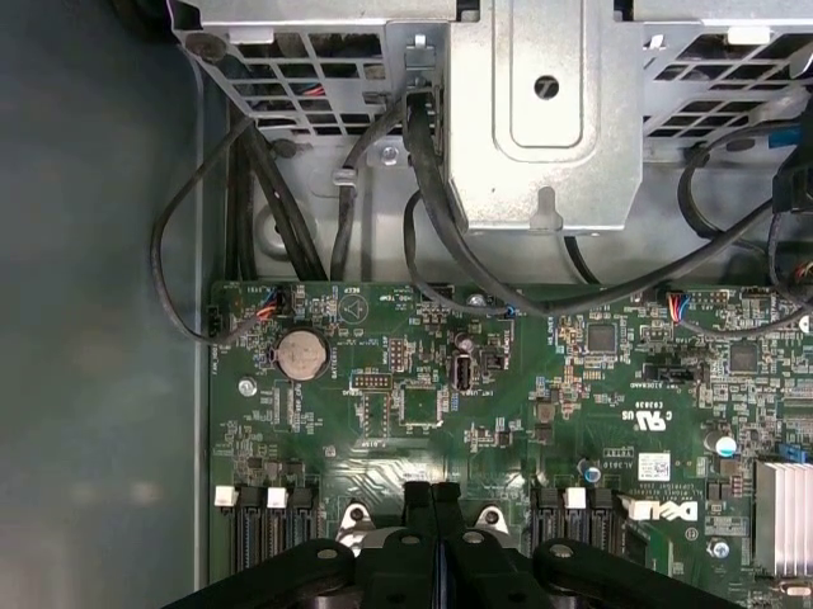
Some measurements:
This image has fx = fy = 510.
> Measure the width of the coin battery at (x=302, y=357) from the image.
0.9 inches
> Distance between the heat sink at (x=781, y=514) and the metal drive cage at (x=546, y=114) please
7.2 inches
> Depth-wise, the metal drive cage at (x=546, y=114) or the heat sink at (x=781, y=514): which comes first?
the metal drive cage
